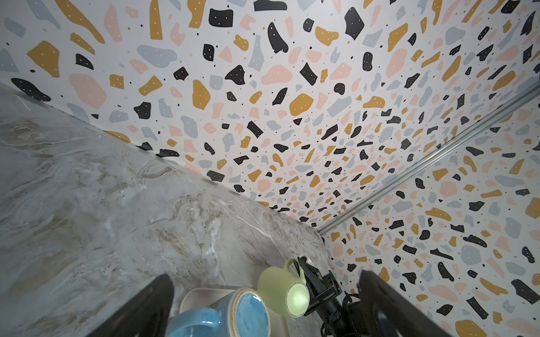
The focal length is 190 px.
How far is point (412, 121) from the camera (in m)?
0.657
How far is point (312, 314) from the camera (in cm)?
55.9
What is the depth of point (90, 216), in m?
0.304
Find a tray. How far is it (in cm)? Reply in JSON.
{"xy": [199, 297], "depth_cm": 35.0}
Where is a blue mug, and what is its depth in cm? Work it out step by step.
Pixel: (237, 316)
Endpoints: (184, 312), (267, 312)
Size in the image = 267 - 184 = 83 px
True size ≈ 12.3 cm
Depth = focal length * true size / size in the image = 190 * 12.3 / 83 = 28.2 cm
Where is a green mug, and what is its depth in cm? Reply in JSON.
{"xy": [282, 289], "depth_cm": 37.2}
